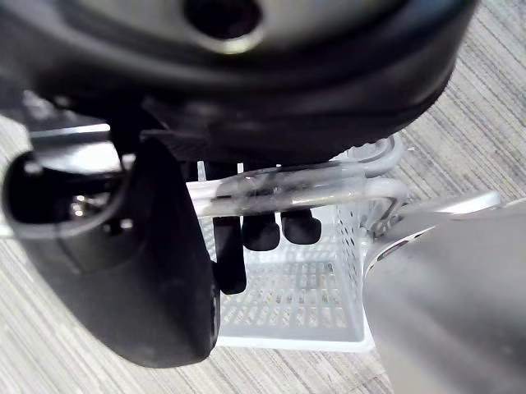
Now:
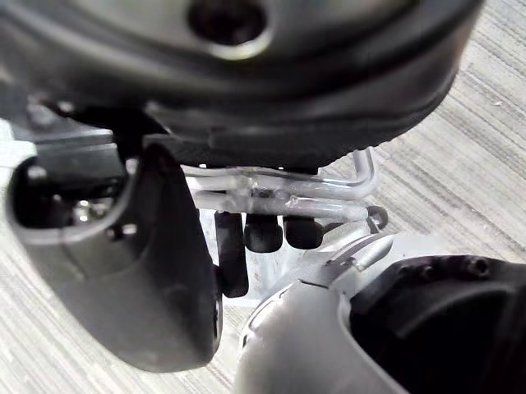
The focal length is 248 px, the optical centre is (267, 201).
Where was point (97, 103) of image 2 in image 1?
on the gripper
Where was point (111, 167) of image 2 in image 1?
moved
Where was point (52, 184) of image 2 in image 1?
on the gripper
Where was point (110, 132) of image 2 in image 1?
moved
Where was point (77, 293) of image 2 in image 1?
on the gripper
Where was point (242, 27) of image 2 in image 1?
on the gripper
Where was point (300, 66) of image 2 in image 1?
on the gripper
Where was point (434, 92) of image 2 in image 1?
on the gripper
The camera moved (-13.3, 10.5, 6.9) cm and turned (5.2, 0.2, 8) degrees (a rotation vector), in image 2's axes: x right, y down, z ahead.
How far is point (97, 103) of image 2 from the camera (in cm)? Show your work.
Match in image 1: it moves with the camera, so can't triangulate
Estimated depth ≈ 4.8 cm
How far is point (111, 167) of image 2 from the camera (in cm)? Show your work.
Match in image 1: it moved, so can't triangulate
Estimated depth ≈ 5.2 cm
